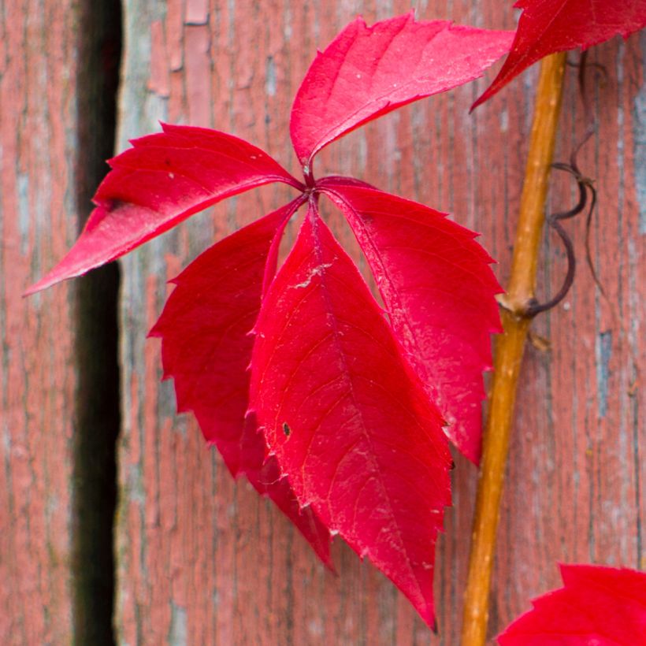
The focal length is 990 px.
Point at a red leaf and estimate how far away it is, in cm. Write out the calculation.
Position in the image: (348, 413)
Opposite edges: (310, 202), (427, 621)
Size in the image = sqrt((427 - 310)^2 + (621 - 202)^2) = 435 px
Actual size ≈ 8.1 cm
Depth = focal length * actual size / size in the image = 990 * 8.1 / 435 = 18.4 cm
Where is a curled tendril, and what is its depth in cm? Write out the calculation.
Position in the image: (580, 205)
Opposite edges: (554, 306), (584, 53)
Size in the image = sqrt((584 - 554)^2 + (306 - 53)^2) = 255 px
Actual size ≈ 5.6 cm
Depth = focal length * actual size / size in the image = 990 * 5.6 / 255 = 21.7 cm
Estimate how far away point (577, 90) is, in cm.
22.6
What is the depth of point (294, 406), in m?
0.184
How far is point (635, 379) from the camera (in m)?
0.225
